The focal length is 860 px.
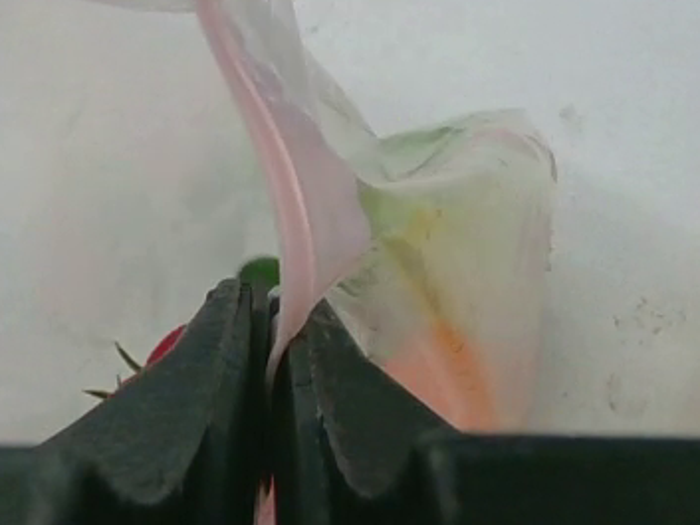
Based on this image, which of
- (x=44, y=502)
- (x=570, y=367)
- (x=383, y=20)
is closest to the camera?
(x=44, y=502)

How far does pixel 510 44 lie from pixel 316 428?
53.2cm

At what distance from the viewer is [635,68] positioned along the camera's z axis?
0.555m

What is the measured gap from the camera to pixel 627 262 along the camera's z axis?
0.508 m

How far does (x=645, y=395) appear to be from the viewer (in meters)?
0.479

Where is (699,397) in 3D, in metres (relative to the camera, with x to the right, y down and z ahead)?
(0.182, 0.070, 0.474)

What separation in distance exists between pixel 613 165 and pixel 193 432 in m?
0.490

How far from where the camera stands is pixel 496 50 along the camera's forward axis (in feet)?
1.901

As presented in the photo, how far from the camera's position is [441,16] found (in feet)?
1.964

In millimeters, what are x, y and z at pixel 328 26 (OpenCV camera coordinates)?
(-16, -172, 615)

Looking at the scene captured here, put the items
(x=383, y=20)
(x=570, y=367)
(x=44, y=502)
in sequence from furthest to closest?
(x=383, y=20) → (x=570, y=367) → (x=44, y=502)

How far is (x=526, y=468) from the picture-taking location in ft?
0.114

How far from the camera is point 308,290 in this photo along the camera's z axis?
125mm

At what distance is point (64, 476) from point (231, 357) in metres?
0.066

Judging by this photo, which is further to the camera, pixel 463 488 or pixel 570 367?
pixel 570 367

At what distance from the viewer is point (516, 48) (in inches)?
22.71

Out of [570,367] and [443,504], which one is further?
[570,367]

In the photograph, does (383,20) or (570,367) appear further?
(383,20)

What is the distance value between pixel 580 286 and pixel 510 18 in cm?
19.8

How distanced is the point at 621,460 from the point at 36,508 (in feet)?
0.078

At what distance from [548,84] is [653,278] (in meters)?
0.144

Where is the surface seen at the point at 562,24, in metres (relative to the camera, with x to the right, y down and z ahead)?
(0.141, -0.160, 0.577)

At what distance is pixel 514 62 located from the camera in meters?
0.574
